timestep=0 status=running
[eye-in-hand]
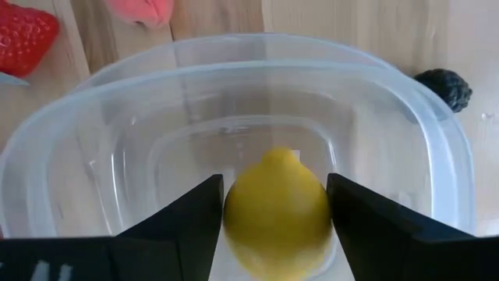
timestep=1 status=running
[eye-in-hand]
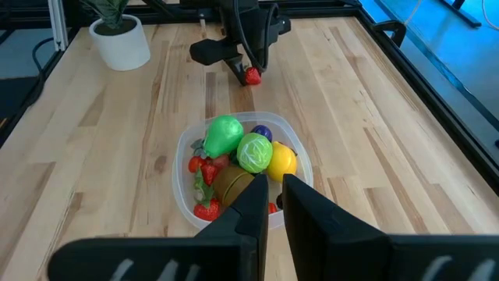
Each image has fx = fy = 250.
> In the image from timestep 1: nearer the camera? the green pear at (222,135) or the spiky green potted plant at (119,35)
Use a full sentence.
Between the green pear at (222,135) and the spiky green potted plant at (119,35), the one that comes first in depth is the green pear.
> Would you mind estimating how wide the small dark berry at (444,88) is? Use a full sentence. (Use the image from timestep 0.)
The small dark berry at (444,88) measures 0.012m across.
